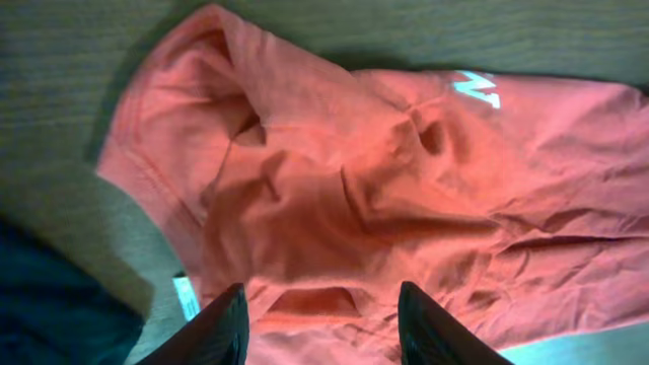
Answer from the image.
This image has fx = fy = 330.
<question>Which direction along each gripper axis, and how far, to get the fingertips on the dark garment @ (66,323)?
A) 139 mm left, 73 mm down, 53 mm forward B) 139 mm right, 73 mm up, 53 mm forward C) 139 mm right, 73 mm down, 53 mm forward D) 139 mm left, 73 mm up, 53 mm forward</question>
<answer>A) 139 mm left, 73 mm down, 53 mm forward</answer>
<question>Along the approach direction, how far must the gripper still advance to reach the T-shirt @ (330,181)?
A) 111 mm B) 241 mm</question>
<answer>A) 111 mm</answer>
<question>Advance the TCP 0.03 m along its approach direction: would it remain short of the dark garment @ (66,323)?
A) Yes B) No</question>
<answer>A) Yes</answer>
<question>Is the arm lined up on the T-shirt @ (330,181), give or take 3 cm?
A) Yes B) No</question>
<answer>A) Yes</answer>
